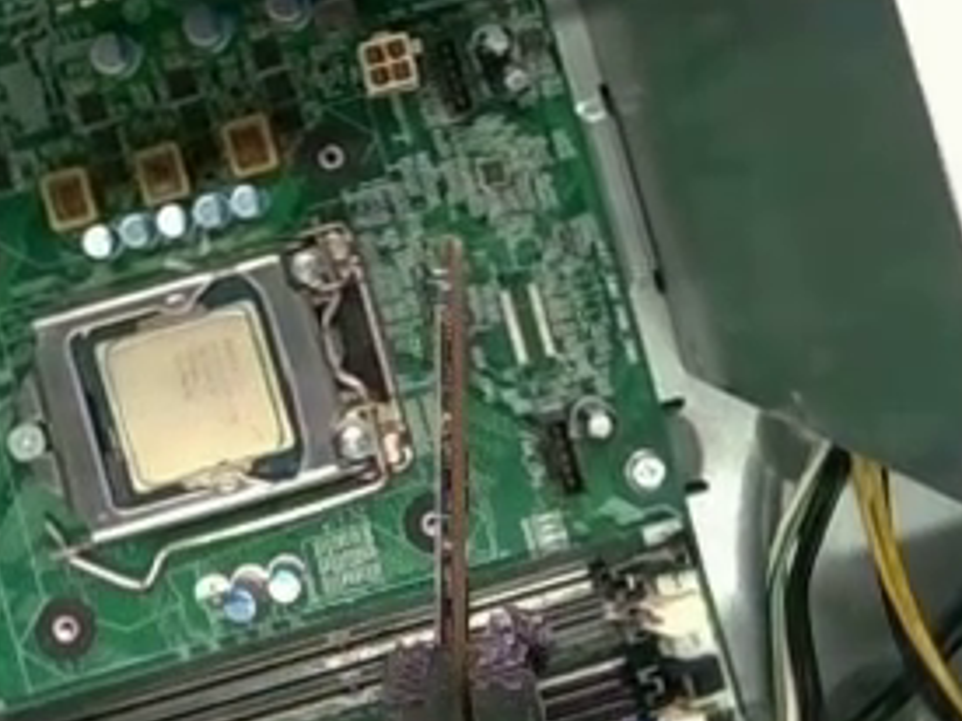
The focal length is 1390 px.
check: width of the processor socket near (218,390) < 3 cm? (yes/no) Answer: no
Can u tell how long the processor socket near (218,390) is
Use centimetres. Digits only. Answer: 6.8
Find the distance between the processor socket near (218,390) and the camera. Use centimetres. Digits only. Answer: 27.0
